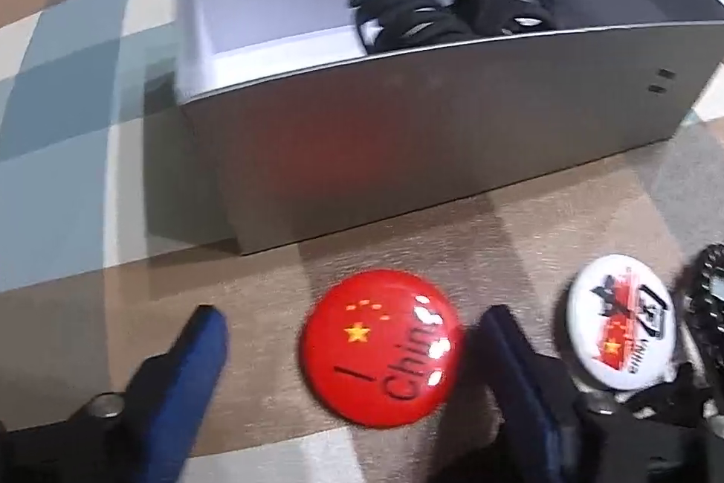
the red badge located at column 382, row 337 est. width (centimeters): 4
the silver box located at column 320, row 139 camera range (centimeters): 10
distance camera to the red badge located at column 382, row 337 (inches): 4
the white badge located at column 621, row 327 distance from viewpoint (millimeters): 114
